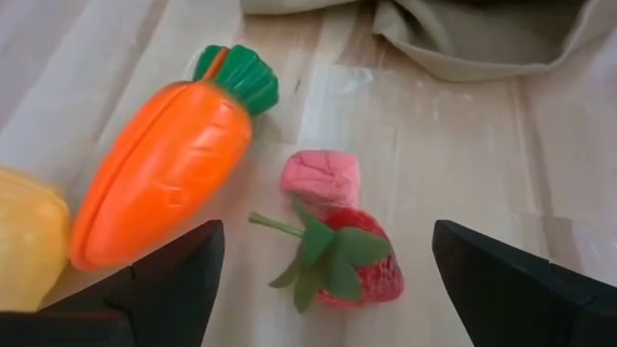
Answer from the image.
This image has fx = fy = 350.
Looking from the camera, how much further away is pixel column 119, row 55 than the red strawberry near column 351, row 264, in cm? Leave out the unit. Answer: 7.9
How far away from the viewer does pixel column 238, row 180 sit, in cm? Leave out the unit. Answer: 14.3
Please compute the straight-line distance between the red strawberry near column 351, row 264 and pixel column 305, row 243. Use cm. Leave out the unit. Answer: 1.5
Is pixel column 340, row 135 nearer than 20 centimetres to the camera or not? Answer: yes
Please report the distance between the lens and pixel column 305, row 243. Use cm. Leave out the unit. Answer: 10.3
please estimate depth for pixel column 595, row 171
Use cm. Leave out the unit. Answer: 14.2
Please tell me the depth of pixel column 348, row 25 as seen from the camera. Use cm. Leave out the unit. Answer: 18.2
